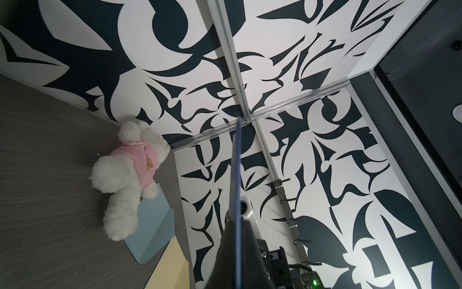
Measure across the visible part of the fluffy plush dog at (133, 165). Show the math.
Actual span: about 24.8 cm
Edges: (105, 214), (154, 131)
Apparent span = sqrt((154 - 105)^2 + (214 - 131)^2) = 96 px
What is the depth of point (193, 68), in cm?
45.9
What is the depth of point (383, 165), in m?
0.69
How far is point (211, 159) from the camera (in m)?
0.84
